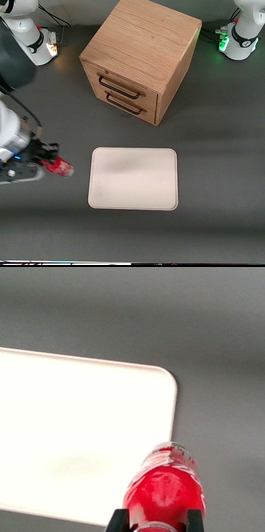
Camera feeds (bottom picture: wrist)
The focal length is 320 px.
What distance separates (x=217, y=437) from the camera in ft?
1.627

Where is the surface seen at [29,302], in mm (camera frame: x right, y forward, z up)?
(-166, 553, 157)

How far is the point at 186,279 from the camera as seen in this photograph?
50.9 cm

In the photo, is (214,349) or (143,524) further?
(214,349)

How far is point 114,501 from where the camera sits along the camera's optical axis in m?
0.521

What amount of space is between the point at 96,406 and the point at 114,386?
1.69 inches

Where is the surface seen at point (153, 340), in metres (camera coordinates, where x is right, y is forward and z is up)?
(0.036, 0.516, 0.093)

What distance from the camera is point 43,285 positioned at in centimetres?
54.9

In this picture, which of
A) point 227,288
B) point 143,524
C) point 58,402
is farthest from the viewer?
point 58,402

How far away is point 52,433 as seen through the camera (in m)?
0.542

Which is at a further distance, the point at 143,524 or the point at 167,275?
the point at 167,275

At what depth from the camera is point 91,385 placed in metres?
0.532

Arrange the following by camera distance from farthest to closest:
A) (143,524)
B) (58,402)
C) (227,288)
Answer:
(58,402)
(227,288)
(143,524)

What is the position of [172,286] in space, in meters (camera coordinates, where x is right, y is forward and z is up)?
(0.064, 0.513, 0.180)

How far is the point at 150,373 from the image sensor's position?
0.515 m

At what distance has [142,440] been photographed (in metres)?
0.515

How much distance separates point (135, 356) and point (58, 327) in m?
0.137

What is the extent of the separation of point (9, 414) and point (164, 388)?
262 mm

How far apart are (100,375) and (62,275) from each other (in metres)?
0.174

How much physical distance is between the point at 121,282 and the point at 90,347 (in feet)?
0.380

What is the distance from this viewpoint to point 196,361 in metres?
0.504

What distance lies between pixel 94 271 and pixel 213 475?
1.250ft
